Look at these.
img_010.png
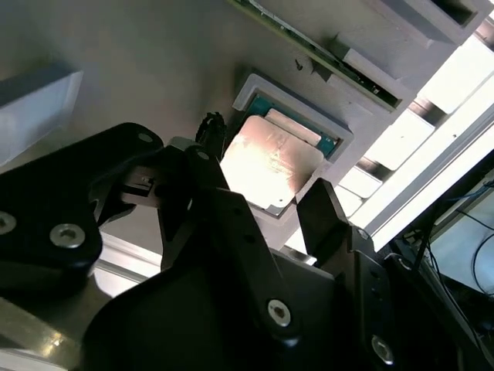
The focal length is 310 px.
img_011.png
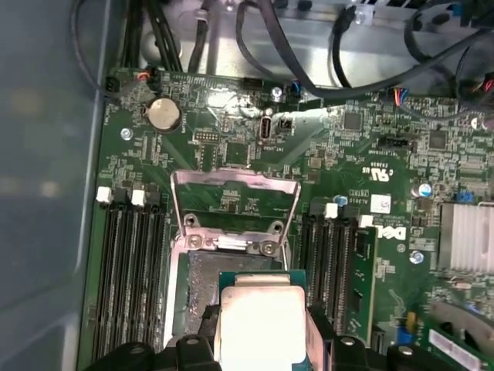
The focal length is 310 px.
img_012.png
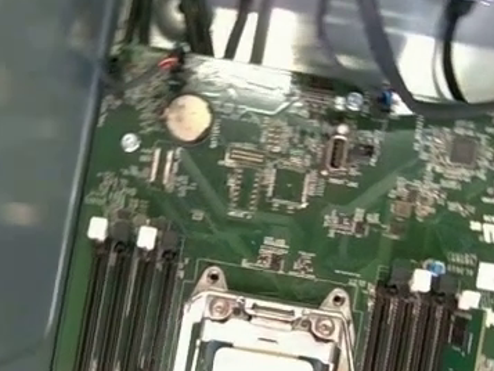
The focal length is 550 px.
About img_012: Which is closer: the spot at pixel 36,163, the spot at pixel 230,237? The spot at pixel 36,163.
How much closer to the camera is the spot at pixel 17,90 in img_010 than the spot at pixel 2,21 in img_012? 0.041 metres.
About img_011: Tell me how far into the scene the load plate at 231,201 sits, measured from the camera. 0.198 metres.
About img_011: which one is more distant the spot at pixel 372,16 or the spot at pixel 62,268 The spot at pixel 372,16.
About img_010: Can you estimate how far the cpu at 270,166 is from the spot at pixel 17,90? 0.105 metres.
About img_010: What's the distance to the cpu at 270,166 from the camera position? 0.148 metres.
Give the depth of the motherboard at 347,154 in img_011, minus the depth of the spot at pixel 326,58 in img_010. 0.087 metres.
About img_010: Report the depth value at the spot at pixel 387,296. 0.087 metres.
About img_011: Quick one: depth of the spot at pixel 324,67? 0.217 metres.
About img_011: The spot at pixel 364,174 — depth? 0.201 metres.
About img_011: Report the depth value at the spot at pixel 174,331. 0.191 metres.
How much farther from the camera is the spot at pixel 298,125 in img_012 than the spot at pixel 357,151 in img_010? 0.092 metres.
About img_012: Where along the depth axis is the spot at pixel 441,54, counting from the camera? 0.266 metres.
